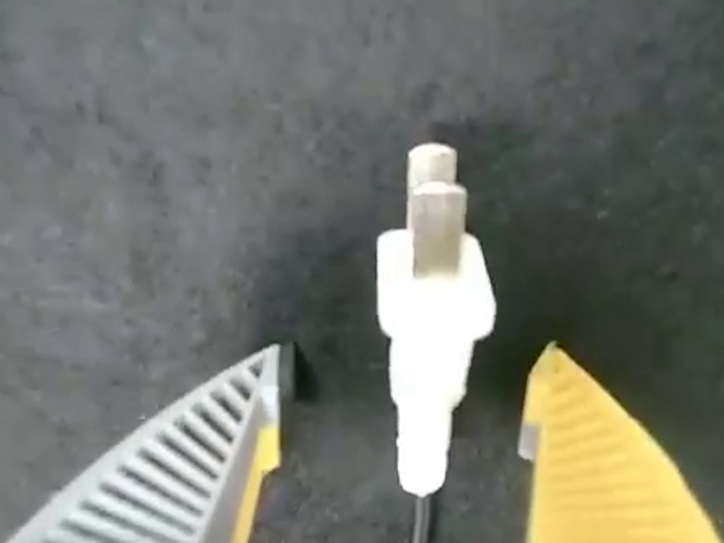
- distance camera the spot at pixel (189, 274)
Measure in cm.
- Approximately 13.5cm.
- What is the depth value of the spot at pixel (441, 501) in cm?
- It's roughly 15.4cm from the lens.
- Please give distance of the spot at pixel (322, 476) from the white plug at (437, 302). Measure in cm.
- Estimated: 6.7cm.
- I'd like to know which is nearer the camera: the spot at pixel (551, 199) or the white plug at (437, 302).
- Closer: the white plug at (437, 302)
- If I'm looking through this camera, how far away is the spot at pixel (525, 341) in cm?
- I'd estimate 13.9cm.
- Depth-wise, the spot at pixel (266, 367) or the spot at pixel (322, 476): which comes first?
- Should be the spot at pixel (266, 367).
